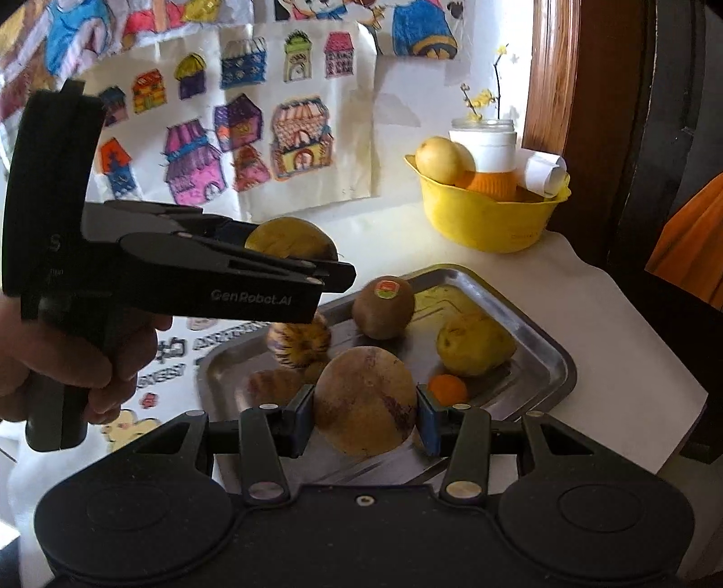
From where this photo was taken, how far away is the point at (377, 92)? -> 381 mm from the camera.
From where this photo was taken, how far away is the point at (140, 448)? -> 62 mm from the camera.
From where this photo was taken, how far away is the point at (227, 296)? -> 115 mm from the camera.
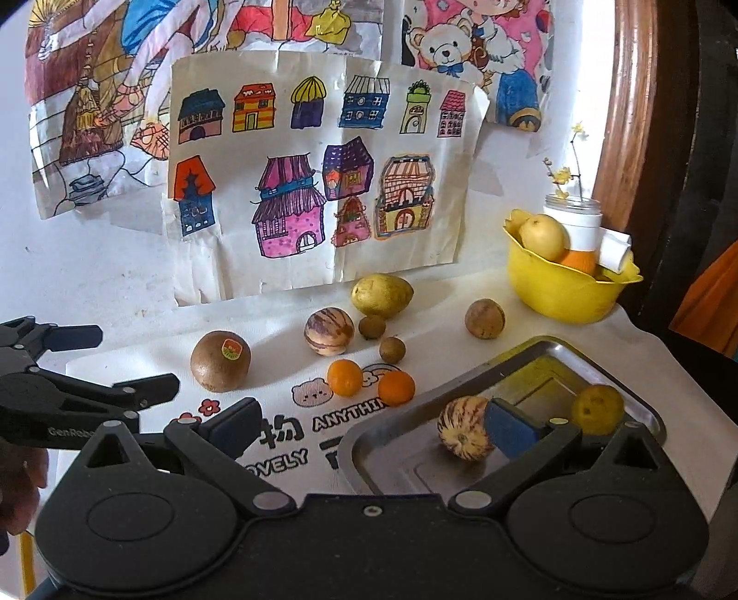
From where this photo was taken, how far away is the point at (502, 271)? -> 533 mm from the camera.
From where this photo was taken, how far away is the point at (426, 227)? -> 434 mm from the camera.
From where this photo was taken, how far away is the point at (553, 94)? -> 394 mm from the camera.
